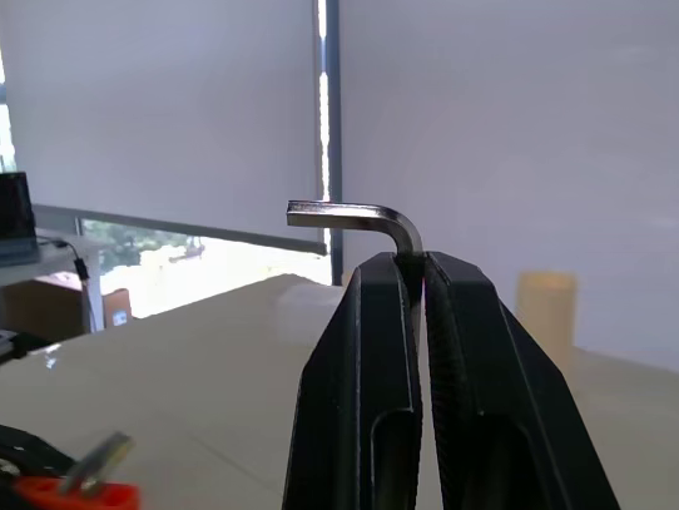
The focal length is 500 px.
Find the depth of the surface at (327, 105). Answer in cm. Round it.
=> 96 cm
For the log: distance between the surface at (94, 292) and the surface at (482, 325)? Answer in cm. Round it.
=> 123 cm
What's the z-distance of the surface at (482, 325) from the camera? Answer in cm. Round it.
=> 7 cm
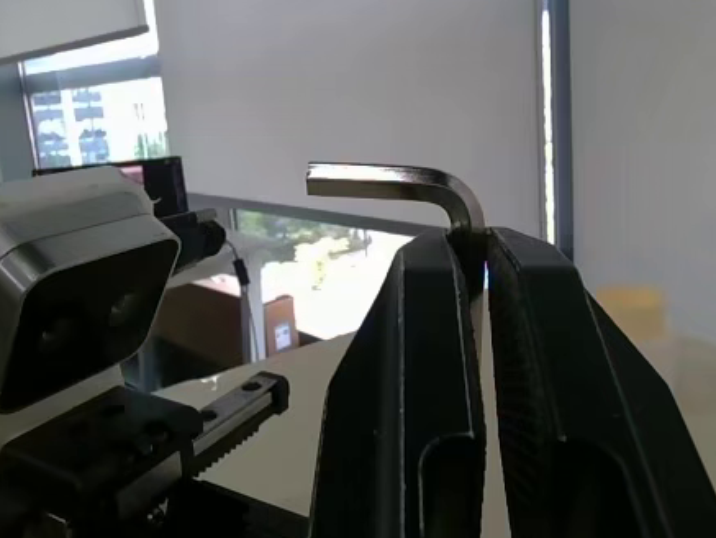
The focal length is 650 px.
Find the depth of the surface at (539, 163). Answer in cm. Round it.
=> 98 cm
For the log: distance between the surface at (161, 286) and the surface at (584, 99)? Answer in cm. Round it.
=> 88 cm
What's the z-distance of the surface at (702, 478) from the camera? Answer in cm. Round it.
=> 6 cm
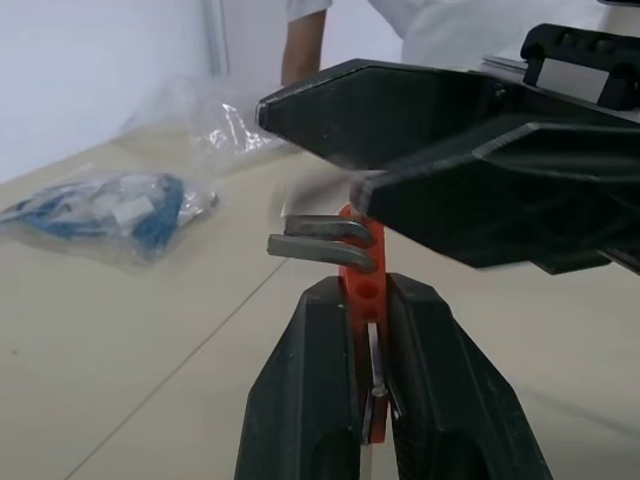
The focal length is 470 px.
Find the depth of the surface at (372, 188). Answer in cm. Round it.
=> 7 cm
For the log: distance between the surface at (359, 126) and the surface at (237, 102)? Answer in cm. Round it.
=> 53 cm
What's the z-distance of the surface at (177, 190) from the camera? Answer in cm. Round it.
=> 48 cm
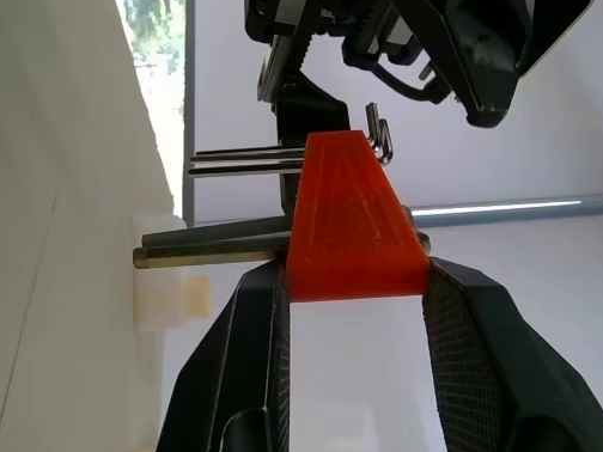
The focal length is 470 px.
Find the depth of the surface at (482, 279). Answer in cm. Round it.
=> 8 cm
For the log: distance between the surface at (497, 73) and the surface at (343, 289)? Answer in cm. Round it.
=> 6 cm
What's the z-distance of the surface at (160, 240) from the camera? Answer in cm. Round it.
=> 11 cm
